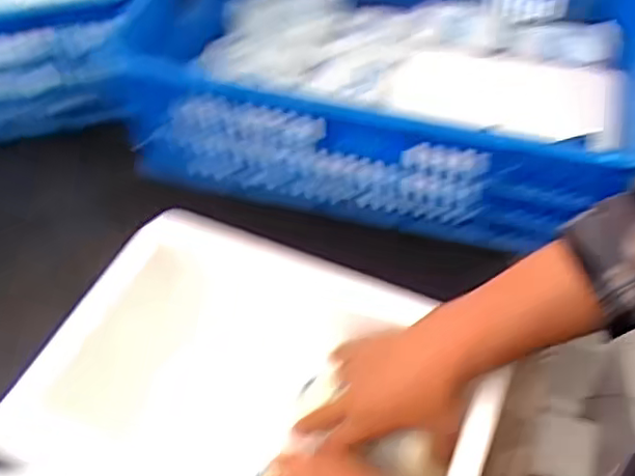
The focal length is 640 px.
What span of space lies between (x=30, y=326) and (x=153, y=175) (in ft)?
0.78

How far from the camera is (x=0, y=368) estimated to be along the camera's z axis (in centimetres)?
82.8

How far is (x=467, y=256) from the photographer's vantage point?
2.447ft

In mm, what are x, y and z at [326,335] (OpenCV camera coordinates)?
(10, 90, 588)

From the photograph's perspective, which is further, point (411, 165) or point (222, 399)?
point (411, 165)

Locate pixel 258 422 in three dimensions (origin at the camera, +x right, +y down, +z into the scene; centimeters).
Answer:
(-5.2, 17.1, 59.3)

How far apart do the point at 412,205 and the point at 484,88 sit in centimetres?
28.5

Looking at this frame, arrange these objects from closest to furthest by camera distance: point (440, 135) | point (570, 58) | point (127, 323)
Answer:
point (127, 323), point (440, 135), point (570, 58)

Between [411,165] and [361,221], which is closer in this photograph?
[411,165]

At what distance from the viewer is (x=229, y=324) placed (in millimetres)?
589

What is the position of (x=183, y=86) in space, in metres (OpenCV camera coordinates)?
(-0.137, -0.158, 0.705)

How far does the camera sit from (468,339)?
0.45 m

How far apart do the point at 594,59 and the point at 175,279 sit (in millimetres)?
641

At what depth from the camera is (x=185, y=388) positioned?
57.6cm

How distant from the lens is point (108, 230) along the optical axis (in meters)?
0.82

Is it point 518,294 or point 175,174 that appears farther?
point 175,174

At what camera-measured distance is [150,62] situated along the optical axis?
71.2 centimetres

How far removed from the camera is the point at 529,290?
1.386 ft

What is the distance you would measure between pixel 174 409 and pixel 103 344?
8.2 centimetres

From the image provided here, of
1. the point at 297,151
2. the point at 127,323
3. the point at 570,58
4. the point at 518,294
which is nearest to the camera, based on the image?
the point at 518,294

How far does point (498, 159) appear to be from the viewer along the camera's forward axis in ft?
2.10

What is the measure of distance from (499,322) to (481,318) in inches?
0.60

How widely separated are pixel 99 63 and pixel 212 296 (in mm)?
427
